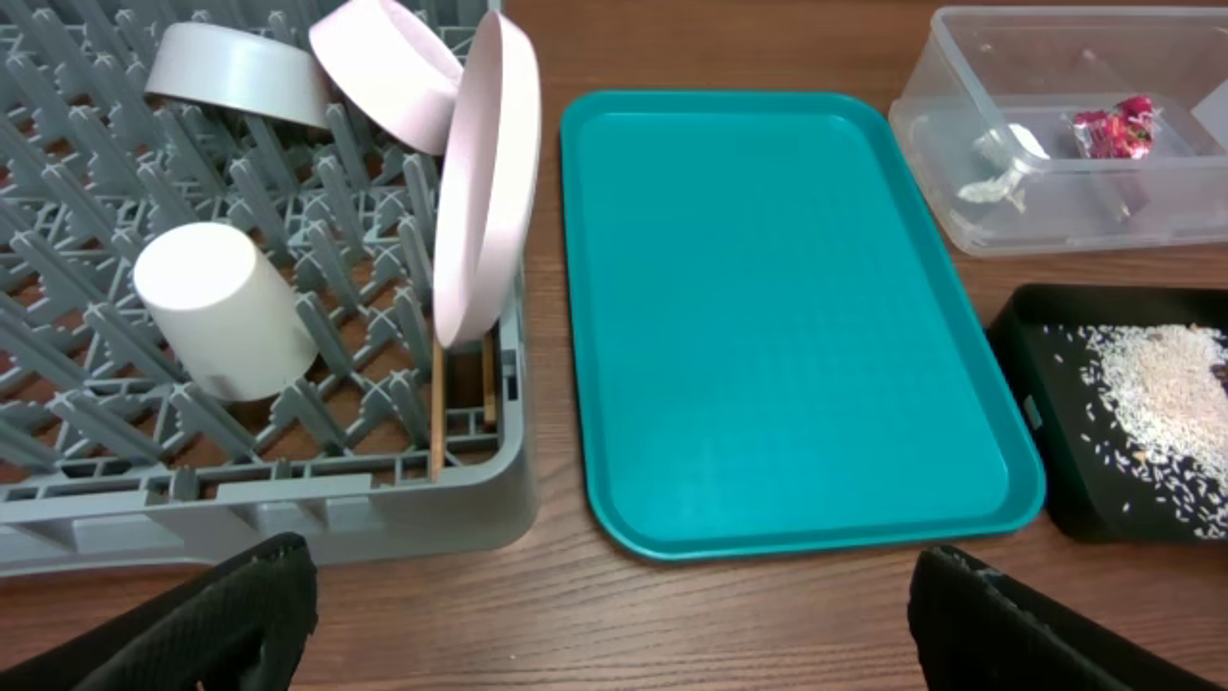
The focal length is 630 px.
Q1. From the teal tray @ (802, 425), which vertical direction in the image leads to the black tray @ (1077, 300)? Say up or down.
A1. up

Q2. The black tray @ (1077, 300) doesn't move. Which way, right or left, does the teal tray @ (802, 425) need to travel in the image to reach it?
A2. right

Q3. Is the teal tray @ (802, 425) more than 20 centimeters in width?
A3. yes

